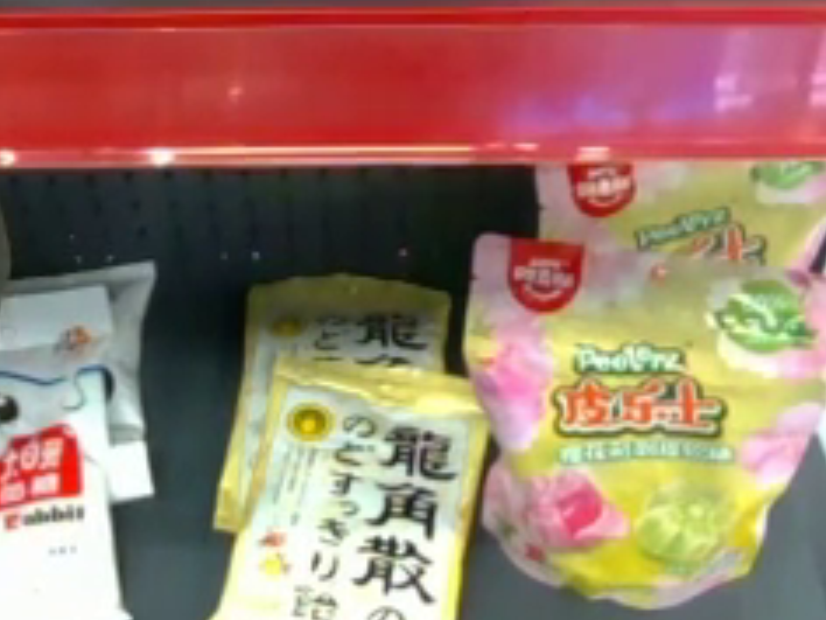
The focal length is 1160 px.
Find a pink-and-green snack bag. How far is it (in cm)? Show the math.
Pixel: (649, 359)
Opposite edges: (483, 409), (802, 449)
Apparent span = √((802 - 483)² + (449 - 409)²) = 321 px
Real span ≈ 16.2 cm
Depth = focal length × real span / apparent span = 1160 × 16.2 / 321 = 58.5 cm
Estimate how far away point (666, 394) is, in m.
0.572
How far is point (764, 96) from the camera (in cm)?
29.8
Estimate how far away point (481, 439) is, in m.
0.721
